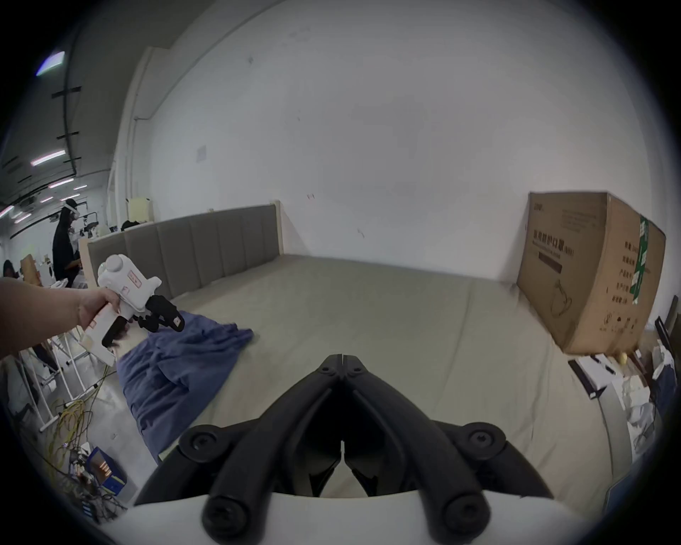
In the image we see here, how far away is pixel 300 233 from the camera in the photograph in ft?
4.341

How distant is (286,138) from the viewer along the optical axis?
1140mm

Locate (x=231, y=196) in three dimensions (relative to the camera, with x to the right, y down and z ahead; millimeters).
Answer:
(-938, -665, 1506)

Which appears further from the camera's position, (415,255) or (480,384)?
(415,255)

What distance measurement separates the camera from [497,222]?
2.616 feet

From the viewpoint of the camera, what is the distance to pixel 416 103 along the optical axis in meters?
0.763

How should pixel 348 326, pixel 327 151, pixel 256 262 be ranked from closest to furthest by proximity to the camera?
pixel 348 326, pixel 327 151, pixel 256 262

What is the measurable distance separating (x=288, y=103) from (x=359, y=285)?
131.8cm

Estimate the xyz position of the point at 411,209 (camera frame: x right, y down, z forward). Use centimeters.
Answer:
(37.4, -32.9, 98.2)

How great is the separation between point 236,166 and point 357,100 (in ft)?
3.578

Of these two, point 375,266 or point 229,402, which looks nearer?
point 229,402

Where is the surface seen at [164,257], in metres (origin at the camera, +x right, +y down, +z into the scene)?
(-0.758, -0.066, 0.652)

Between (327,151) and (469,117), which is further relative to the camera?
(327,151)

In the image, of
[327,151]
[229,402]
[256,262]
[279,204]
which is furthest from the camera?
[279,204]

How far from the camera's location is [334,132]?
1.006 meters

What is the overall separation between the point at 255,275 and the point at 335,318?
58.0 centimetres

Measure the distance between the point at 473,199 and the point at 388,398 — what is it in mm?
1076

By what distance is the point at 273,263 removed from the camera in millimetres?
1171

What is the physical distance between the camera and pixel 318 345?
0.493m

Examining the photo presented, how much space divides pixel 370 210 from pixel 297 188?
0.512 m

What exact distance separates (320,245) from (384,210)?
0.470m

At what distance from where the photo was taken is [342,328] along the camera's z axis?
0.562 meters

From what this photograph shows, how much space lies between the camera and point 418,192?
0.938 m
